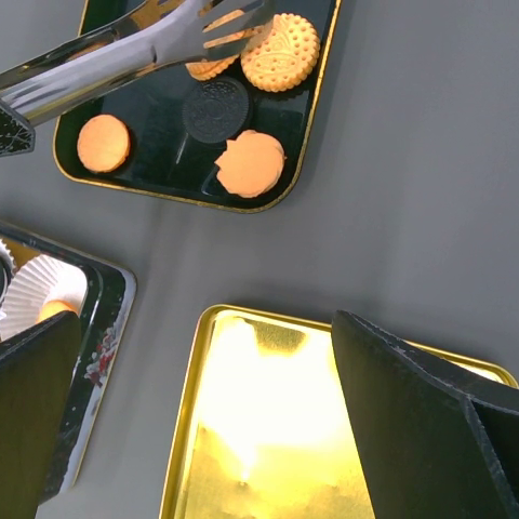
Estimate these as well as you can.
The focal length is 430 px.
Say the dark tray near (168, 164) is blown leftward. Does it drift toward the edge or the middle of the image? The edge
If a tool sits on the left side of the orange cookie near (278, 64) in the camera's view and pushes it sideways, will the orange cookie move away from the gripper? Yes
